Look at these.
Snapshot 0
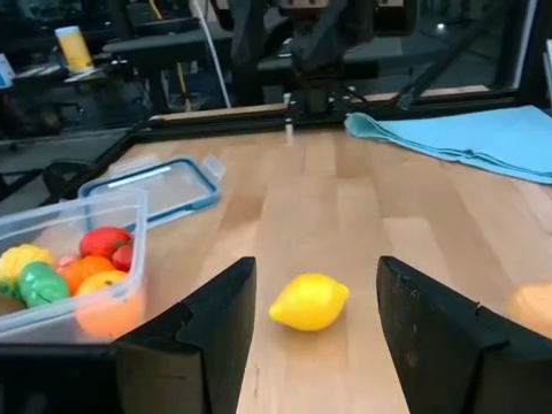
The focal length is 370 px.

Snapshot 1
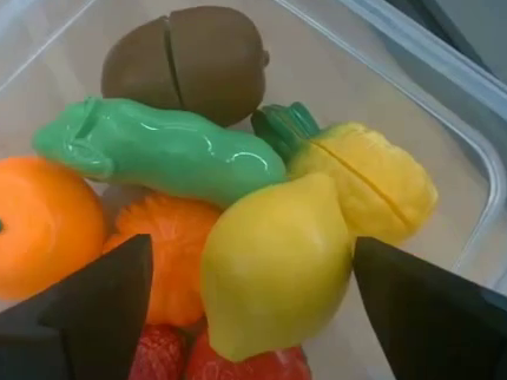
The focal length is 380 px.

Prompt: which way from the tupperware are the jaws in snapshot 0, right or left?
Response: Right.

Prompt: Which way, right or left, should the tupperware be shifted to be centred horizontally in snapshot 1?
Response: Left.

